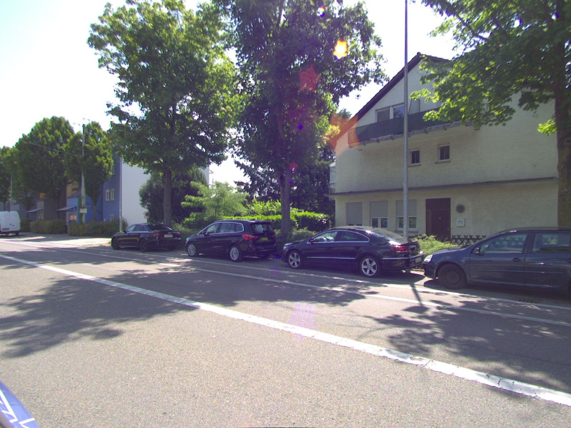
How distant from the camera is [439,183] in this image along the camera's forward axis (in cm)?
1858

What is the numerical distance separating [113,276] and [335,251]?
20.2ft

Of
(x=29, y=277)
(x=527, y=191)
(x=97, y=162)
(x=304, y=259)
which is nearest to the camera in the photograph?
(x=29, y=277)

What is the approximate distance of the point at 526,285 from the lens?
753 cm

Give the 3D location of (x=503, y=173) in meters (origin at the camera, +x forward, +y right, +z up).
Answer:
(16.43, 9.96, 1.80)

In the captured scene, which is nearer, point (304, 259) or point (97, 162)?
point (304, 259)

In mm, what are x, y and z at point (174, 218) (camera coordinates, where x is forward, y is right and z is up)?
(27967, -8787, -319)

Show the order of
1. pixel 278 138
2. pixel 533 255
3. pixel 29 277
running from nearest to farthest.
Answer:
pixel 533 255 < pixel 29 277 < pixel 278 138

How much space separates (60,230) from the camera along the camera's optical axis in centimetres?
3961

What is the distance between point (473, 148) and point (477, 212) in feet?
9.83

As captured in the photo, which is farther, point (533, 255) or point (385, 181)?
point (385, 181)

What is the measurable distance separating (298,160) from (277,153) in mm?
940

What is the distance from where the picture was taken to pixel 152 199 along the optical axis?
2791 cm

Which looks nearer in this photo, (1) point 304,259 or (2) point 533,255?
(2) point 533,255

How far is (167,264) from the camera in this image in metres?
13.0

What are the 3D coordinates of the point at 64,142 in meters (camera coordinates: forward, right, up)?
(41.46, -26.02, 8.15)

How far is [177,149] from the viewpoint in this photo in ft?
80.1

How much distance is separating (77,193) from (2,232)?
8.02 metres

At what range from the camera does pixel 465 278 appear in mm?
8494

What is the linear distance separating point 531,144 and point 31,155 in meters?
44.9

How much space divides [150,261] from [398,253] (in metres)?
9.31

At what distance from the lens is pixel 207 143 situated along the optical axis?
836 inches

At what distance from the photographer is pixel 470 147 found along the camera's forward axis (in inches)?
688
